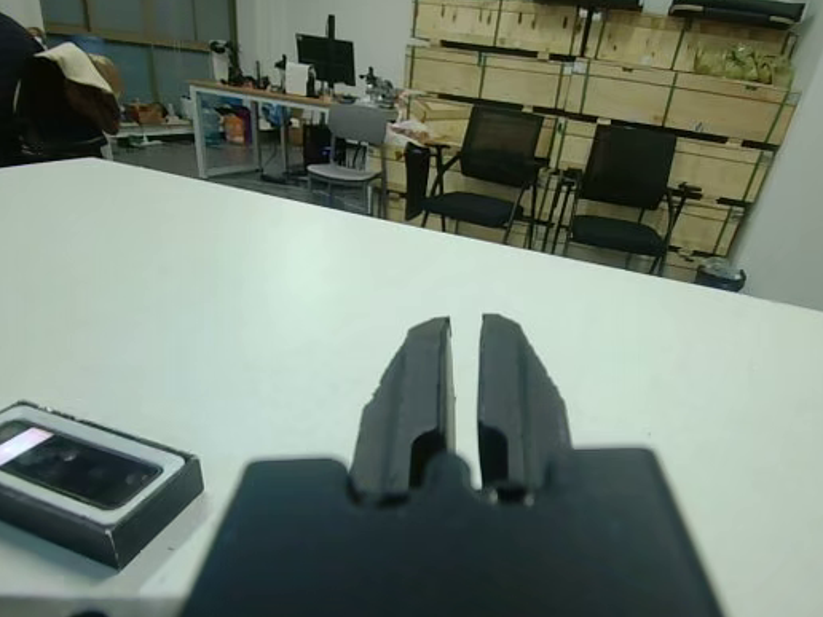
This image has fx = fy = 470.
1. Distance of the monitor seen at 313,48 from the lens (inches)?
The depth is 142.0 in.
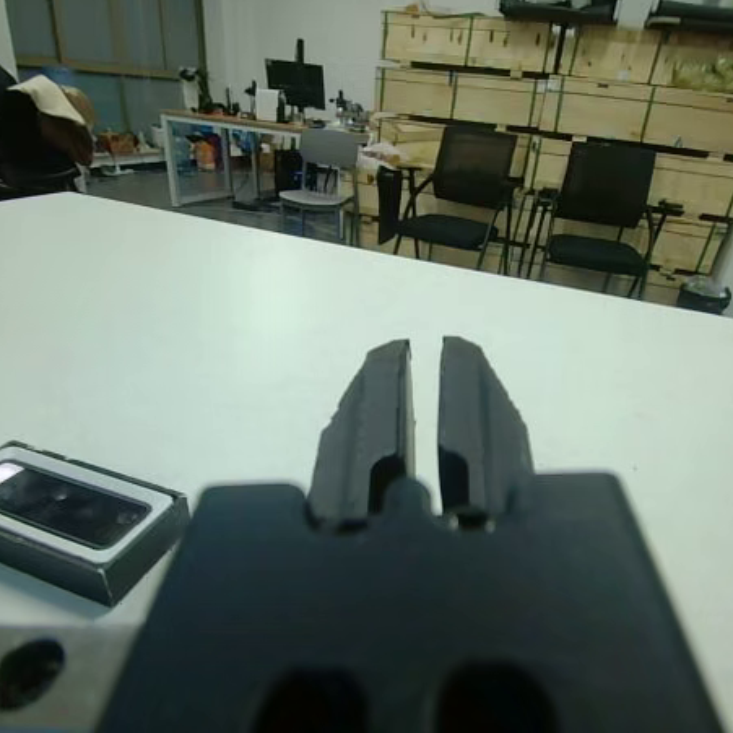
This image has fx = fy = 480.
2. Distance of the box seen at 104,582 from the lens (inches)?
The depth is 7.5 in.
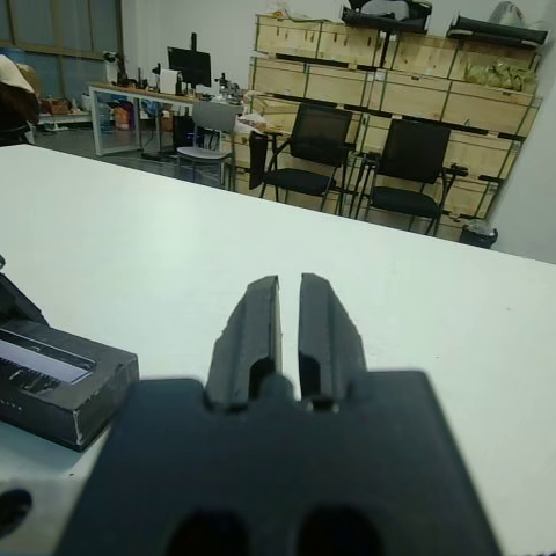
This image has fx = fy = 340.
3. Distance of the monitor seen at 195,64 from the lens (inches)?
The depth is 138.5 in.
